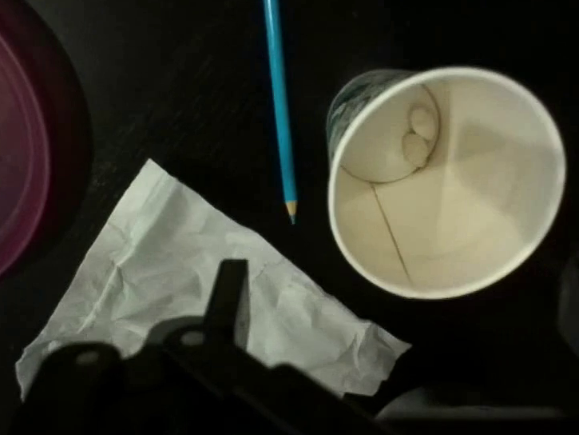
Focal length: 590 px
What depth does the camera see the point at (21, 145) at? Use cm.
Close to 30.6 cm.
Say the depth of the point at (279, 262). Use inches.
I'd say 12.9 in.
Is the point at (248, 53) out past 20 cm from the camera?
yes
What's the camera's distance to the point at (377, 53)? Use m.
Close to 0.303 m.
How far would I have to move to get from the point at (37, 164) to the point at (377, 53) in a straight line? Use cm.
Roughly 18.5 cm in a straight line.
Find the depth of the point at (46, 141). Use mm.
Depth: 287 mm.
